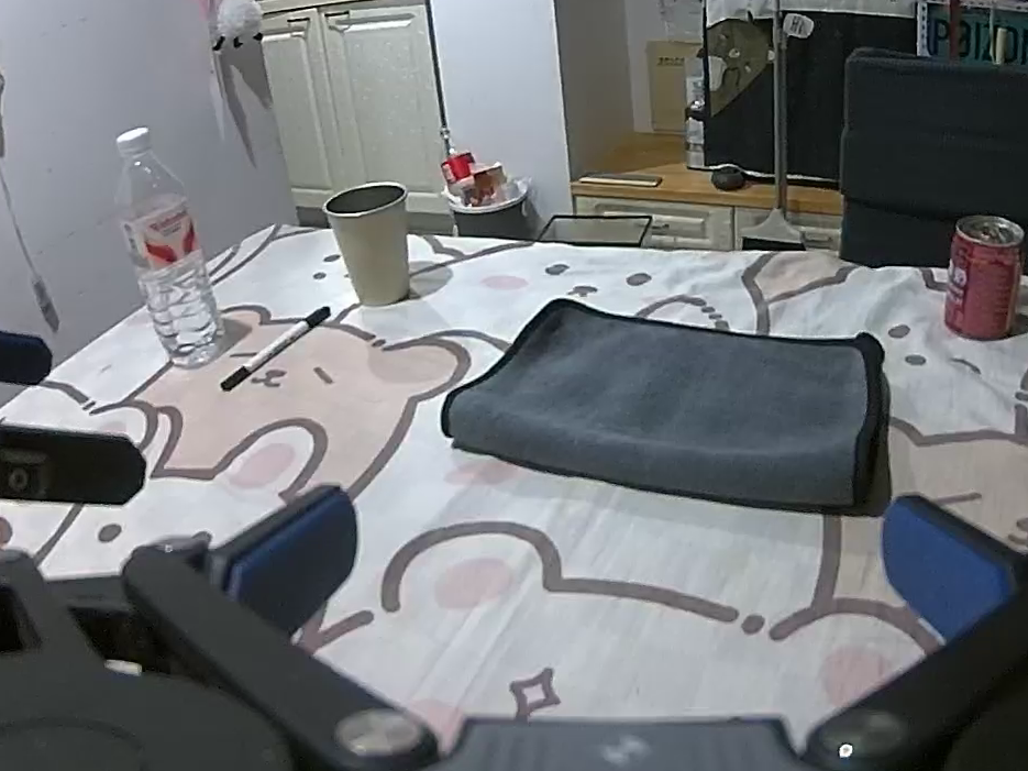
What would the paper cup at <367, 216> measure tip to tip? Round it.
5 inches
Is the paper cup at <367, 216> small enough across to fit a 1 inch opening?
nope
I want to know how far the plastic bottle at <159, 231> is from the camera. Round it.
25 inches
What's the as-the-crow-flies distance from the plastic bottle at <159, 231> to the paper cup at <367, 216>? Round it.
8 inches
